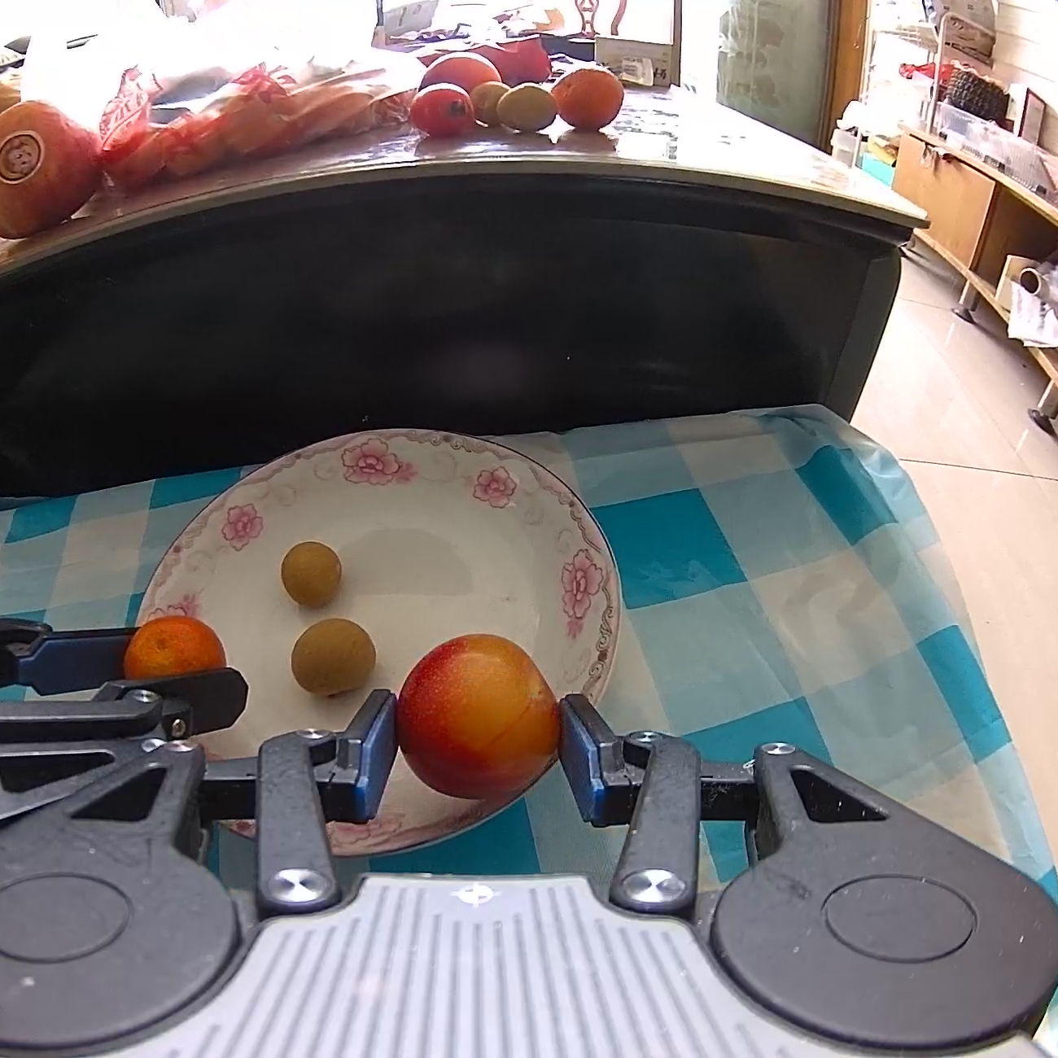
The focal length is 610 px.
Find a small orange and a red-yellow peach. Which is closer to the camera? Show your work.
Small orange: pixel (174, 648), depth ~ 16.4 cm
Red-yellow peach: pixel (479, 717), depth ~ 12.6 cm
Comparison: 12.6 < 16.4
Answer: red-yellow peach
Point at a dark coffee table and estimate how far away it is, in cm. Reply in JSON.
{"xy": [388, 310], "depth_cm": 25.8}
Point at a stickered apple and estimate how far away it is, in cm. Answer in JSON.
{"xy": [32, 180], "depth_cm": 19.9}
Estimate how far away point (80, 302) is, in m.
0.240
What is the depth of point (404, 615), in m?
0.238
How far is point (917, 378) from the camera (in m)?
0.836
